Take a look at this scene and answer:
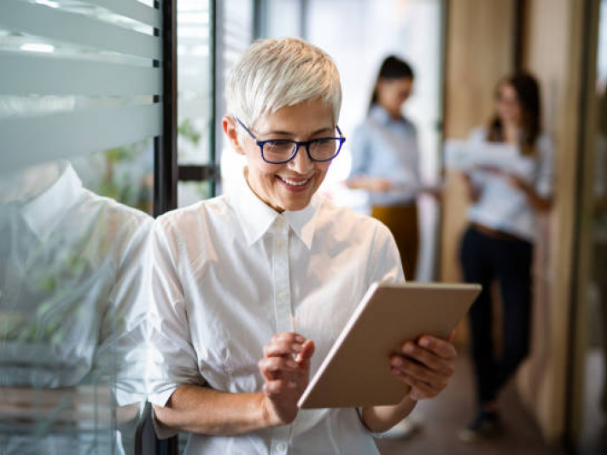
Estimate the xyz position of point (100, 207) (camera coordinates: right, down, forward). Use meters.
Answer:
(-0.33, -0.03, 1.09)

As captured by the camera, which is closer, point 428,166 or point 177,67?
point 177,67

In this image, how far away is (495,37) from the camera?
14.9 ft

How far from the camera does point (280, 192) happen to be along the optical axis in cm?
117

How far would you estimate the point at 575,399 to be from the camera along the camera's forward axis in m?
3.21

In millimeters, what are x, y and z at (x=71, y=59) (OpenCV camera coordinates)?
(-325, -235, 936)

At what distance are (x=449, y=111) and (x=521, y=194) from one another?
1.44 metres

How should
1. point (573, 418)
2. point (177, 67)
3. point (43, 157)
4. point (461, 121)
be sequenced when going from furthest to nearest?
point (461, 121), point (573, 418), point (177, 67), point (43, 157)

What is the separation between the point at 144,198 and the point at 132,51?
0.99ft

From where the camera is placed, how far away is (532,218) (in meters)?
3.34

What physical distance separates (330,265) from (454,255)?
3658 millimetres

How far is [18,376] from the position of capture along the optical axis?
87 cm

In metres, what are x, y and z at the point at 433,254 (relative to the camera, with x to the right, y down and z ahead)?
(0.94, 0.20, 4.84)

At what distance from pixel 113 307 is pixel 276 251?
30cm

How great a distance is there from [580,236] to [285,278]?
238 centimetres

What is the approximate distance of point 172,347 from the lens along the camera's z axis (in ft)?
3.83

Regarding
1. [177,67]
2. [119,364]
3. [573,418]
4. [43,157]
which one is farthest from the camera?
[573,418]

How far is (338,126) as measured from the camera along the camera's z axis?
47.0 inches

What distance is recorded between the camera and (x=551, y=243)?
11.4ft

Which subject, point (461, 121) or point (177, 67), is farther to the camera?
point (461, 121)

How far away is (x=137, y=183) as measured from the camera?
1286mm

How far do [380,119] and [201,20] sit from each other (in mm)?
2117

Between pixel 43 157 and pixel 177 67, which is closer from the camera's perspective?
pixel 43 157
